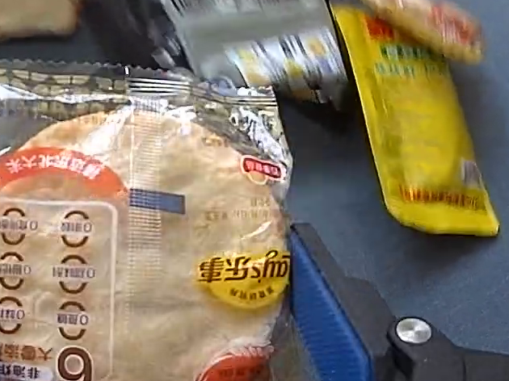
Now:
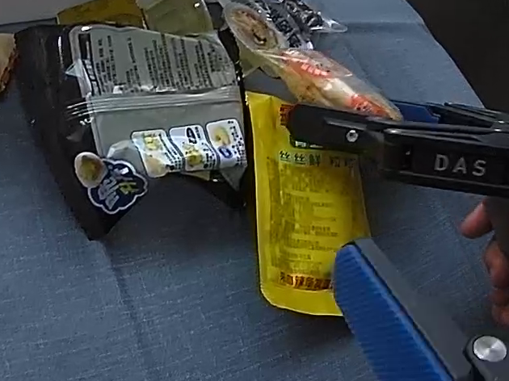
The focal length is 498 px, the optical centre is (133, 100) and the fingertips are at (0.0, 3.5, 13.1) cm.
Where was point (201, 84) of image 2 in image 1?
out of view
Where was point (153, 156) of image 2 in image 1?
[253, 69]
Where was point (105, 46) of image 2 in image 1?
out of view
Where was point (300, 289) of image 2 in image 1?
[418, 202]
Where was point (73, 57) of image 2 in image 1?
out of view
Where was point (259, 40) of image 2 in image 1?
out of view
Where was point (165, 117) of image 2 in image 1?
[256, 31]
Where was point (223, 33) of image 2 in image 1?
out of view
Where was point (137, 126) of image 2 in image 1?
[230, 42]
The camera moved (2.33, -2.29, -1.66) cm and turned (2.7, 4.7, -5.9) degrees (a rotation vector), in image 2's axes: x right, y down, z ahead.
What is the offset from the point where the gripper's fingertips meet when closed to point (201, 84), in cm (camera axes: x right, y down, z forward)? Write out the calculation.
Match in image 1: out of view, so can't triangulate
Depth by eye ≈ 24.3 cm
Right of the camera = (x − centre x) × depth / focal length = (201 − 133) × 24.3 / 498 = 3.3 cm
Down from the camera = (y − centre y) × depth / focal length = (84 − 100) × 24.3 / 498 = -0.8 cm
From the fingertips = (right, down, depth) − fingertips = (3.3, -0.8, 24.3) − (0.0, 3.5, 13.1) = (3.3, -4.3, 11.2) cm
Between the fingers? no
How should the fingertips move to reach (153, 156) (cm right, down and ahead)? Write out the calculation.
Match in image 1: (253, 69)
Lens distortion: small
With the camera's turn undone = (253, 69) rotated by (-2.7, -4.7, 5.9) degrees = (212, 103)
Disparity in x = 212 − 153 = 59 px
Pixels from centre = 212 − 133 = 79 px
Depth = (focal length × move right − pixels from centre × move ahead) / disparity = (498 × 2.33 − 79 × (-1.66)) / 59 = (1160.34 − (-131.14)) / 59 = 1291.48 / 59 = 21.9 cm
Right of the camera = (x − centre x) × depth / focal length = (153 − 133) × 21.9 / 498 = 0.9 cm
Down from the camera = (y − centre y) × depth / focal length = (156 − 100) × 21.9 / 498 = 2.5 cm
From the fingertips = (right, down, depth) − fingertips = (0.9, 2.5, 21.9) − (0.0, 3.5, 13.1) = (0.9, -1.0, 8.8) cm
Between the fingers? no
